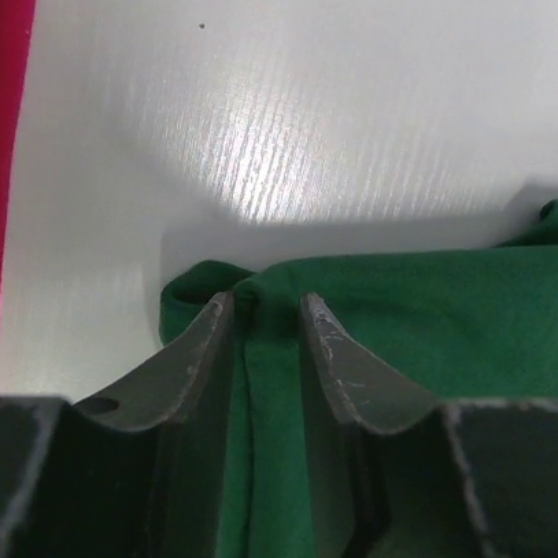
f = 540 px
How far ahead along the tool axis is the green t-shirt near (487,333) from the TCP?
around 0.7 cm
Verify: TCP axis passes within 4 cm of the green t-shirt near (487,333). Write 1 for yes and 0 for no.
0
